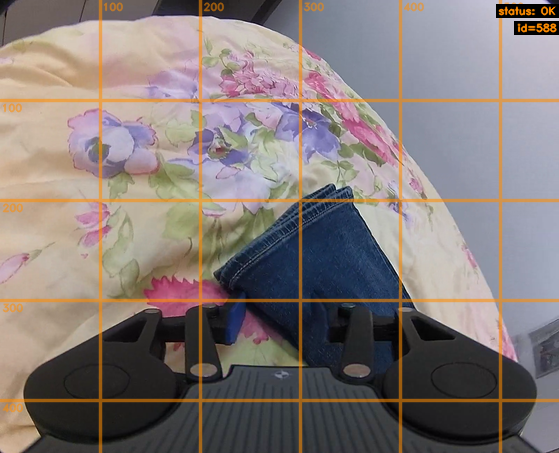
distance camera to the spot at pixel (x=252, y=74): 12 inches.
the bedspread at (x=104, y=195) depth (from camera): 5 inches.
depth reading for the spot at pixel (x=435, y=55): 44 inches.
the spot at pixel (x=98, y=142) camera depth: 6 inches.
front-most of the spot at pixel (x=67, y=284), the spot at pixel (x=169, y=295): The spot at pixel (x=67, y=284).
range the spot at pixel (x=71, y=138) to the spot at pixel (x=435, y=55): 71 inches.
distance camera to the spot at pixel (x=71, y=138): 5 inches.
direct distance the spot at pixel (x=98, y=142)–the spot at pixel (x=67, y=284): 4 inches.
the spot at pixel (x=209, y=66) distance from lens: 11 inches.
